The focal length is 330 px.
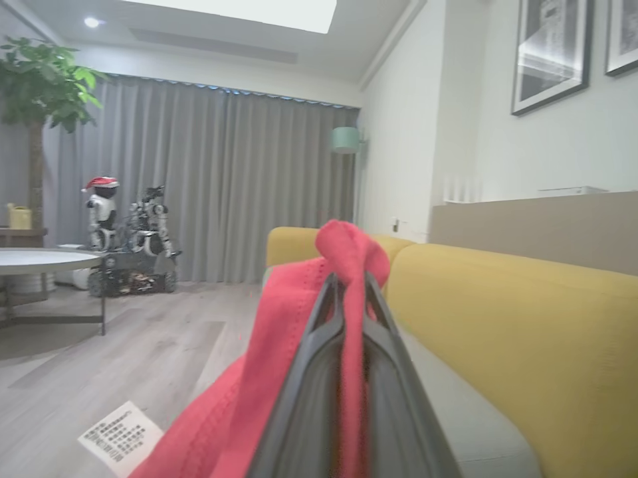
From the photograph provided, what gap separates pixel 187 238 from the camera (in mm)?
3591

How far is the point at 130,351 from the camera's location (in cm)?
173.6

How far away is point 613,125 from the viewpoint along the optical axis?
3.534 ft

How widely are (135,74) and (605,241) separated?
4.079m

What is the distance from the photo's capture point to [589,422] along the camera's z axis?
0.539 meters

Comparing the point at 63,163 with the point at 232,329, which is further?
the point at 63,163

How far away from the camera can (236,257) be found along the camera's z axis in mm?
3672

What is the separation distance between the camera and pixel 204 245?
3621mm

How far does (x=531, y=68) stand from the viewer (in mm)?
1476

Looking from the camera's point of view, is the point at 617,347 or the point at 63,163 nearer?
the point at 617,347

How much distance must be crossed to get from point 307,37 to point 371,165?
1288mm

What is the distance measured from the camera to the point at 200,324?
2213 mm

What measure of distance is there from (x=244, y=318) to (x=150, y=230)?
144.2 cm

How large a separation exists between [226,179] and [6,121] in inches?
69.65

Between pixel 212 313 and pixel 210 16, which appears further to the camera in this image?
pixel 210 16

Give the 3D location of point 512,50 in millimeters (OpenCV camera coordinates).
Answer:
(1028, -1011, 1661)

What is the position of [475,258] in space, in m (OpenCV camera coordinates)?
(0.514, 0.064, 1.025)
